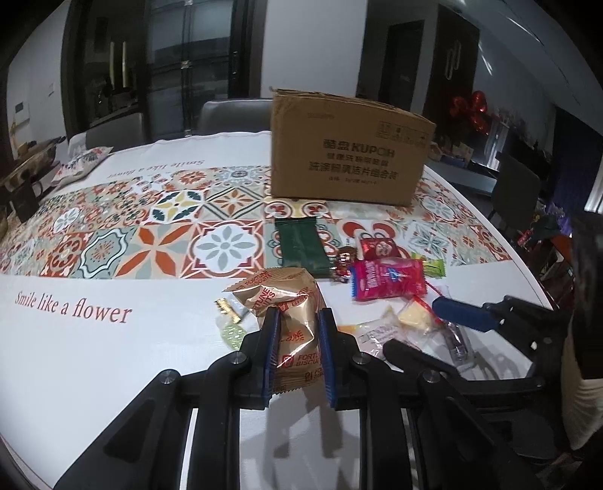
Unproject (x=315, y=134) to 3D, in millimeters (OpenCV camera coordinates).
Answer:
(22, -155, 265)

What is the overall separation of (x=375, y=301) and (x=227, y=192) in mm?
268

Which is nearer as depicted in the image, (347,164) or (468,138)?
(347,164)

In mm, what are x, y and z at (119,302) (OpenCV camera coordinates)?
(-182, 47, 181)

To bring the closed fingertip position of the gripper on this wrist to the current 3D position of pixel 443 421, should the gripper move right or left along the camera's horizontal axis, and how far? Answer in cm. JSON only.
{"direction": "right", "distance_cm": 4.2}

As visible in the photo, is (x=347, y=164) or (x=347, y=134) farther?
(x=347, y=164)

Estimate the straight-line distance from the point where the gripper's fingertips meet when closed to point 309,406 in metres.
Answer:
0.074

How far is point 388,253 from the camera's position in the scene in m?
0.247

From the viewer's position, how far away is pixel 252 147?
0.515 meters

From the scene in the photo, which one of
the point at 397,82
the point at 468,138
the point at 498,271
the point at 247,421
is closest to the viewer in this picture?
the point at 247,421

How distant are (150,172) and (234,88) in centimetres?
113.8

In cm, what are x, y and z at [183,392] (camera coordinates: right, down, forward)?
(-4.0, 4.7, 6.3)

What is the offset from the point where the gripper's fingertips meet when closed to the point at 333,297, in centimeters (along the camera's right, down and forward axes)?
(3.3, 0.4, 8.3)

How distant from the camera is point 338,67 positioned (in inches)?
41.13

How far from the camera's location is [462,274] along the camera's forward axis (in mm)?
250

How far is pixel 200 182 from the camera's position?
14.44 inches

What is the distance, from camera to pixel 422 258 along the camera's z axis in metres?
0.251

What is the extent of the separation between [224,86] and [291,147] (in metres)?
1.351

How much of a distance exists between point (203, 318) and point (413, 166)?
33.8 cm

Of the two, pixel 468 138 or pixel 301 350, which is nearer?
pixel 301 350

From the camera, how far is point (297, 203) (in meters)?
0.329

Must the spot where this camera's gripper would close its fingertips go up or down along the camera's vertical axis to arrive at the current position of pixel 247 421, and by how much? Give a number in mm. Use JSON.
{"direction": "down", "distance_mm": 80}

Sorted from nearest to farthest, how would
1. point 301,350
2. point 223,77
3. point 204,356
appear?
point 301,350, point 204,356, point 223,77

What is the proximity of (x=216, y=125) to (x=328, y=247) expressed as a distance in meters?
0.633

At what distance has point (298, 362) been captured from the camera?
10.4 centimetres

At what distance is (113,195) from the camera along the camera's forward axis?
33.4 cm

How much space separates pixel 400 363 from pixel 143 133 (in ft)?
3.204
